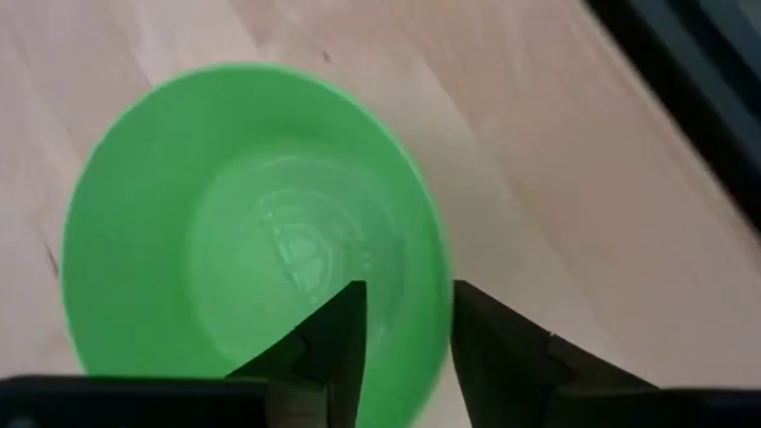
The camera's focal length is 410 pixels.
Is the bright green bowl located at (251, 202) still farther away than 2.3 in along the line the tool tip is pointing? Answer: No.
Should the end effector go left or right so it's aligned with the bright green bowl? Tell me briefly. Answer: The bright green bowl? left.
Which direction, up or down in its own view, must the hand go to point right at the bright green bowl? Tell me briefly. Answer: In the picture, up.
